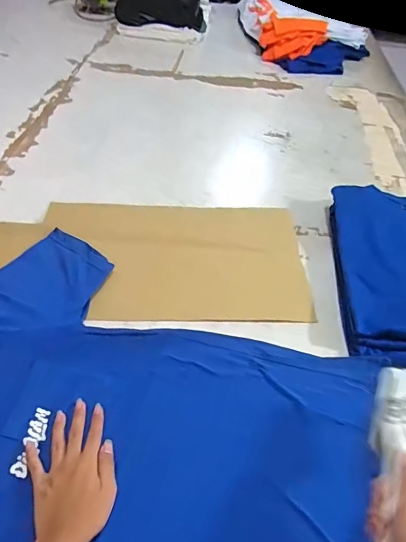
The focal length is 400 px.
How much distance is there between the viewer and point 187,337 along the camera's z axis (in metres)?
0.577

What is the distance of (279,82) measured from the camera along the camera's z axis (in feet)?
4.014

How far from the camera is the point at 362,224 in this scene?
0.699 meters

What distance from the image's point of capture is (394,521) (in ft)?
1.178

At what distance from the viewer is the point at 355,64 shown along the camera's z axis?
1.354m

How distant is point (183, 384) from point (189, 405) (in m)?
0.029

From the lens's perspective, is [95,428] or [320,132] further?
[320,132]

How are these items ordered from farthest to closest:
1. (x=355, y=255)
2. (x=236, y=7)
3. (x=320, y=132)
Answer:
(x=236, y=7), (x=320, y=132), (x=355, y=255)

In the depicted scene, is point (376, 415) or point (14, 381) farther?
point (14, 381)

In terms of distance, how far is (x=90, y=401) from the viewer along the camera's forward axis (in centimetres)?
50.5

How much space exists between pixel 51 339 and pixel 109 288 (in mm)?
113

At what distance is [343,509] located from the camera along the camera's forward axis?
0.433m

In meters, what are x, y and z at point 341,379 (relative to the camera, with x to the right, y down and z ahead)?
(0.189, 0.148, 0.551)

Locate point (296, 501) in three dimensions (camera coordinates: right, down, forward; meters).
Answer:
(0.103, 0.253, 0.443)

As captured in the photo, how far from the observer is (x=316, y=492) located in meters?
0.449

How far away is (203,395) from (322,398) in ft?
0.512

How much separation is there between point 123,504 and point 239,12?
71.13 inches

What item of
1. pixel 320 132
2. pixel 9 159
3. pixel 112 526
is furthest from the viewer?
pixel 320 132

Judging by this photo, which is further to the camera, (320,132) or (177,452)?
(320,132)

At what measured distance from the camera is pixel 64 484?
41.5cm

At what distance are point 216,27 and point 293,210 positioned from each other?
1090 millimetres

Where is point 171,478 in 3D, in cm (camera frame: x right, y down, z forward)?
(-3.5, 23.1, 45.0)

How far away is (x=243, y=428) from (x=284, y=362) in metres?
0.115
